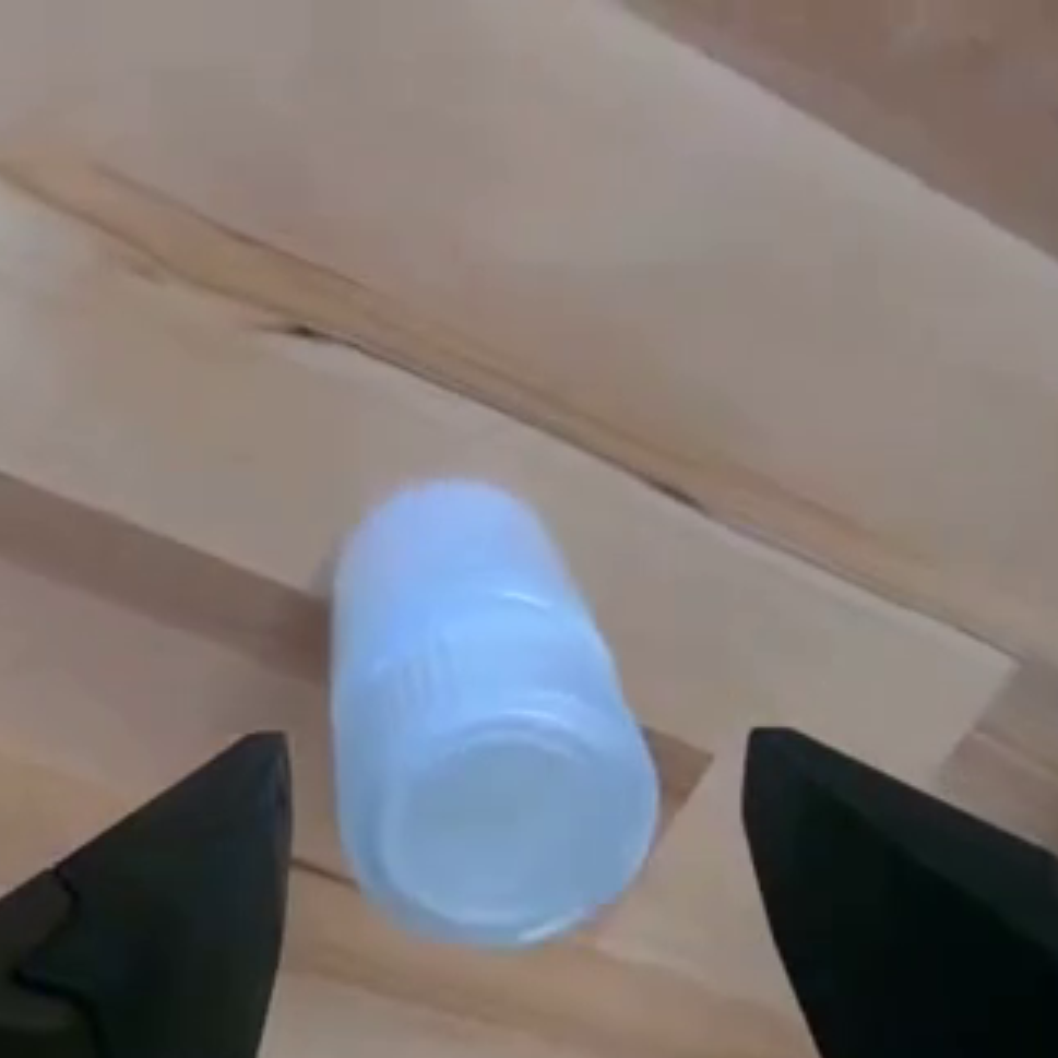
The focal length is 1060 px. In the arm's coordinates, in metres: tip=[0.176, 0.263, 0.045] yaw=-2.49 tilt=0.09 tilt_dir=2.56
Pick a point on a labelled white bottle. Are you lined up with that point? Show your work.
Labelled white bottle: at (496, 787)
Spot straight below the gripper: (537, 772)
Gap right in the image ≈ -0.005 m
Gap up in the image ≈ 0.004 m
Image right, in the arm's axes = (cos(yaw), sin(yaw)) = (cos(-2.49), sin(-2.49)) = (-0.795, -0.606)
Image up, in the arm's axes = (-sin(yaw), cos(yaw)) = (0.606, -0.795)
Move = gap right × image right + gap up × image up = -0.005 × (-0.795, -0.606) + 0.004 × (0.606, -0.795) = (0.006, 0.000) m
New position = tip + move = (0.176, 0.263) + (0.006, 0.000) = (0.182, 0.263) m
Length of the move = √(0.006² + 0.000²) = 0.006 m
Lined up (within 0.02 m)? 0.006 < 0.02, so yes
